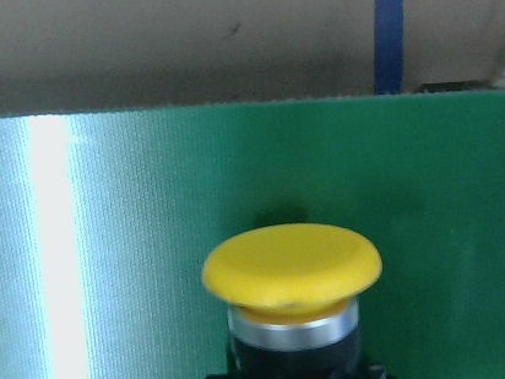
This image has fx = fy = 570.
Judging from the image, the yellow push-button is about 0.041m long.
